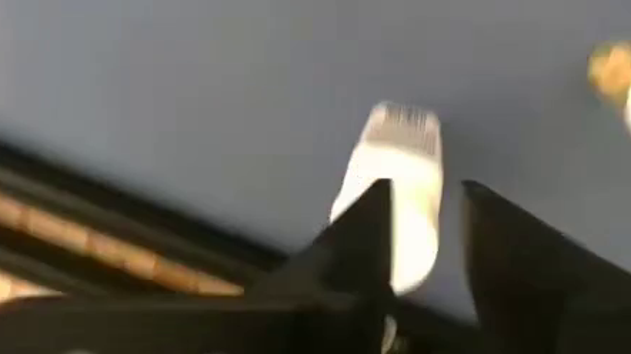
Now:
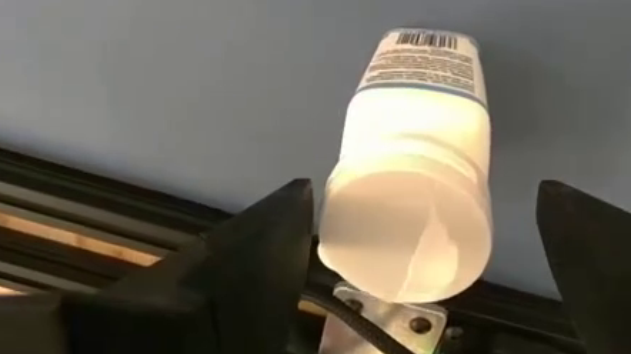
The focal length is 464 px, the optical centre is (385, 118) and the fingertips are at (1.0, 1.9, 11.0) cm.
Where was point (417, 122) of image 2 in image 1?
[401, 172]
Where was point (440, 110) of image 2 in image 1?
[415, 166]
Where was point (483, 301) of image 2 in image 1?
[419, 317]
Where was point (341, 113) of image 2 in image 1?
[342, 158]
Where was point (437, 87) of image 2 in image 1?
[413, 151]
